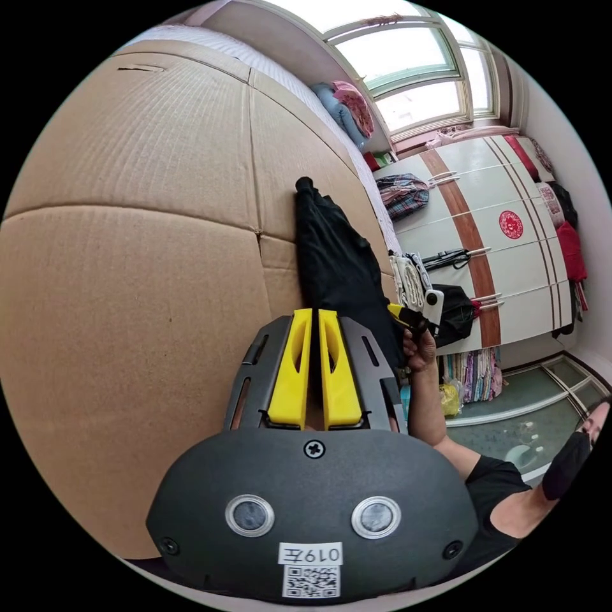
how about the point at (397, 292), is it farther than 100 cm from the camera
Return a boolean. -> true
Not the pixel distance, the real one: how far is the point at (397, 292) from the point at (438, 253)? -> That's roughly 296 cm.
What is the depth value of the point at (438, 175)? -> Maybe 292 cm.
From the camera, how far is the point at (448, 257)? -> I'd estimate 321 cm.
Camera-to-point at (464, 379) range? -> That's 329 cm.
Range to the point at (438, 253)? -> It's 338 cm away.
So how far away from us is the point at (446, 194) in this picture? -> Maybe 295 cm.
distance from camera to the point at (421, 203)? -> Roughly 321 cm.
